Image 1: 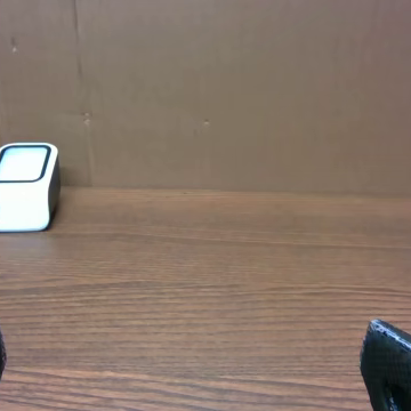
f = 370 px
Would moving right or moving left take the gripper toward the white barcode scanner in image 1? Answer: left
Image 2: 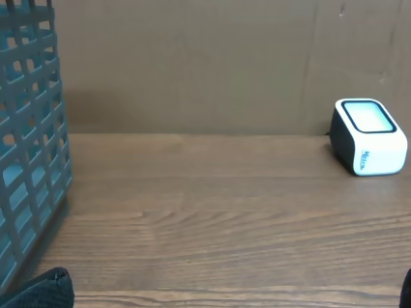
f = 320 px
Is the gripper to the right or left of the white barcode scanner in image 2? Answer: left
